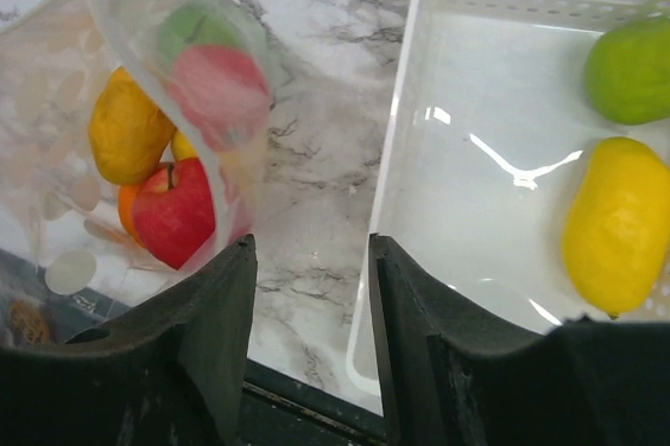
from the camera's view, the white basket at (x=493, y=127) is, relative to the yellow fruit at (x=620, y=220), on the left.
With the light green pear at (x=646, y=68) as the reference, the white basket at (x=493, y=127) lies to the left in the picture.
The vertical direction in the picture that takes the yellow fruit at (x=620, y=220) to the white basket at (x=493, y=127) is up.
